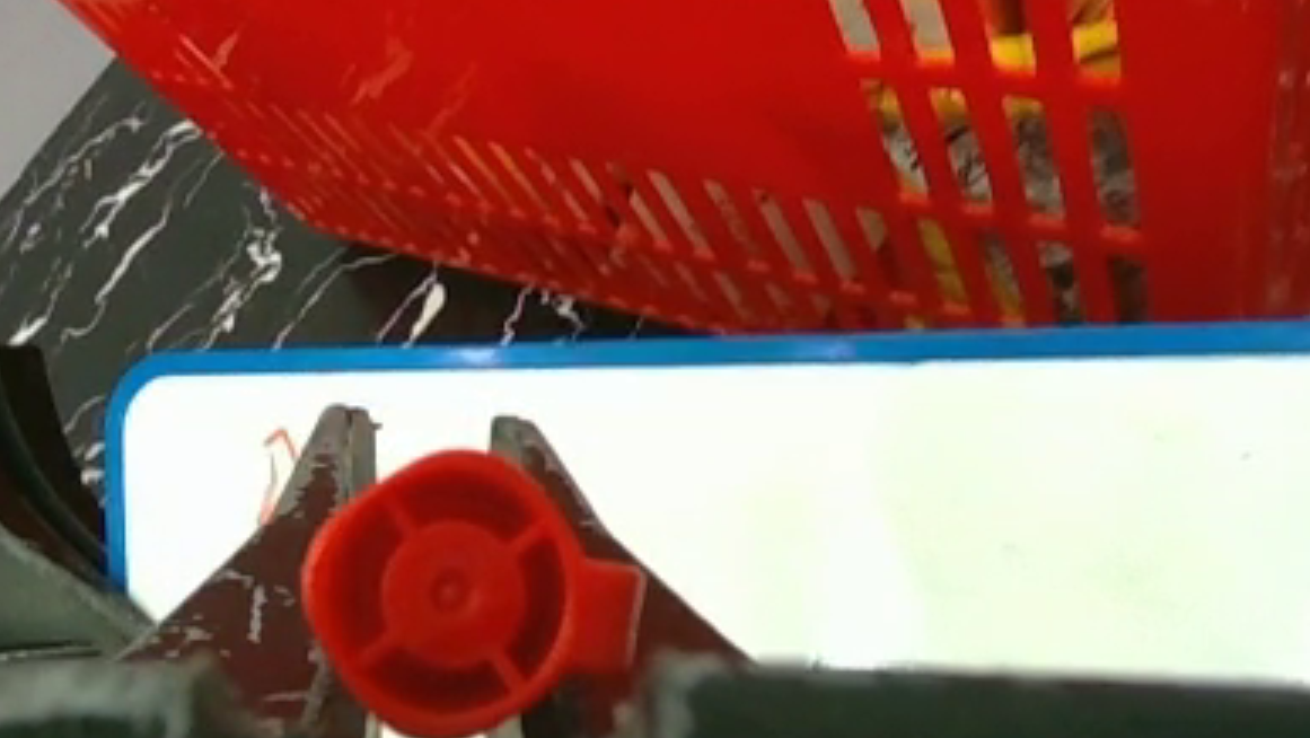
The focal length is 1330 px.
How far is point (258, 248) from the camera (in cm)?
60.9
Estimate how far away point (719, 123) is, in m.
0.315
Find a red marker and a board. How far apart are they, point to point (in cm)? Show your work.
Red marker: at (438, 597), depth ≈ 7.7 cm
Board: at (993, 506), depth ≈ 23.3 cm
Offset across the image ≈ 9.7 cm
Depth offset = 23.3 − 7.7 = 15.6 cm
Total distance = √(offset across the image² + depth offset²) = √(9.7² + 15.6²) = 18.4 cm
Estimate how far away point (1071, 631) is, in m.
0.227
